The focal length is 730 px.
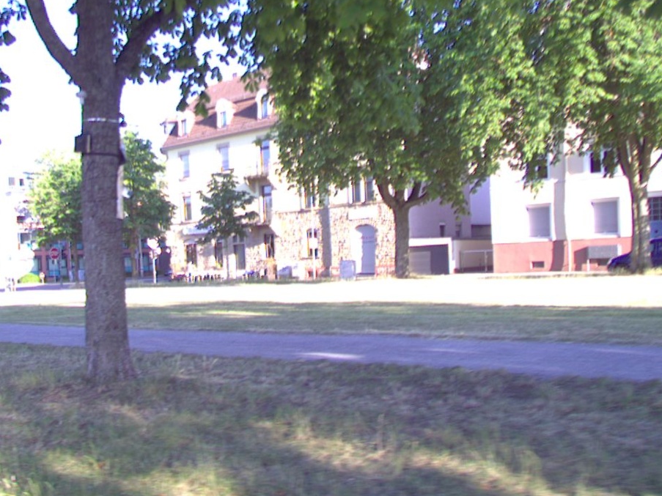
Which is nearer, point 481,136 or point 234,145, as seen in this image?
point 481,136

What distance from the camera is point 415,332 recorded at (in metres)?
11.9

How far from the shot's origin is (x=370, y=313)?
1781 centimetres

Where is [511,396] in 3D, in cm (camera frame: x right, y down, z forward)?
(150, 122, 629)

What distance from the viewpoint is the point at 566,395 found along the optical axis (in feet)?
20.0

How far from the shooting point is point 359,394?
6.60m

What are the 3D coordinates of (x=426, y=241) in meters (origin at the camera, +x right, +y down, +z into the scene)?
(6.54, -0.39, 52.00)

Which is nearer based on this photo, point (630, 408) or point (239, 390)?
point (630, 408)

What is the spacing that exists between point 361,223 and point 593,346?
42069mm

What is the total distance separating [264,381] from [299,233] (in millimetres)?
46828

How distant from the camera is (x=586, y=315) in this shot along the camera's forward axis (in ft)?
48.6

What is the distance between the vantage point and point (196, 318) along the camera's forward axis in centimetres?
1790

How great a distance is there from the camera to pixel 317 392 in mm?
6658

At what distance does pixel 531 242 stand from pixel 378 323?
32.0 metres

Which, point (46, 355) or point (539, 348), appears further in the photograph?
point (46, 355)

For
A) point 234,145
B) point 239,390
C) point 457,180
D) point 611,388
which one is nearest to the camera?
point 611,388

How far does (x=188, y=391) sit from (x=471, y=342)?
164 inches

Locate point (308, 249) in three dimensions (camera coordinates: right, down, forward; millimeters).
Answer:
(-1750, 110, 54241)

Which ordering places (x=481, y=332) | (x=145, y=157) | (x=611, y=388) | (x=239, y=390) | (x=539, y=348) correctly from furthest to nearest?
(x=145, y=157), (x=481, y=332), (x=539, y=348), (x=239, y=390), (x=611, y=388)

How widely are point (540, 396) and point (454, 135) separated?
825 inches

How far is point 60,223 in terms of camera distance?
159 feet

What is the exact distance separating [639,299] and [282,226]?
37.6m

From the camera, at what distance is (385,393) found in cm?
657
